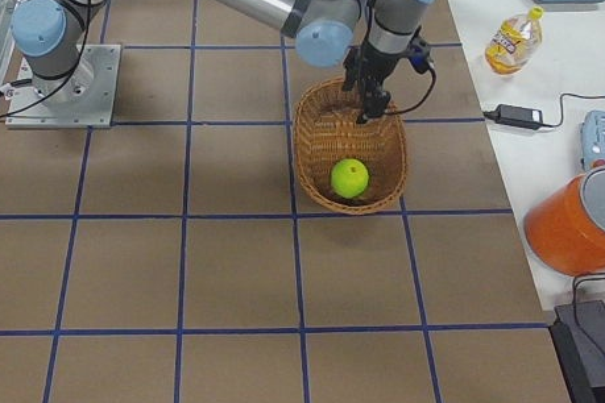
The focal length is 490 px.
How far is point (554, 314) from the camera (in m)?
1.025
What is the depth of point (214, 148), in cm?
115.1
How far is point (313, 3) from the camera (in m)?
0.708
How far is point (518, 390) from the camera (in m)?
0.890
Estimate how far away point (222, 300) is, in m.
0.977
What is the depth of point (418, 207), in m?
1.071
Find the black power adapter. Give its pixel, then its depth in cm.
(516, 116), 125.6 cm
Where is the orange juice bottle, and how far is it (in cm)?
(516, 44), 125.9 cm
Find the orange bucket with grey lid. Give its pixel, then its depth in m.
(604, 217), 0.920 m
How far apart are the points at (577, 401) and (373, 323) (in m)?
0.375
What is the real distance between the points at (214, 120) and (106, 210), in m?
0.330
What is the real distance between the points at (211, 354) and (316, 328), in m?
0.210
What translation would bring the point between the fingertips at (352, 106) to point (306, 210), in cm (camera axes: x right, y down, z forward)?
-8.6, 22.4, 6.4
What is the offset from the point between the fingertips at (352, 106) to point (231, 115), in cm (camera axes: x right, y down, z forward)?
-25.3, 0.7, 19.0
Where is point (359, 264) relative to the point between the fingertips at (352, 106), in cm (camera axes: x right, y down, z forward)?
1.5, 32.8, 0.4
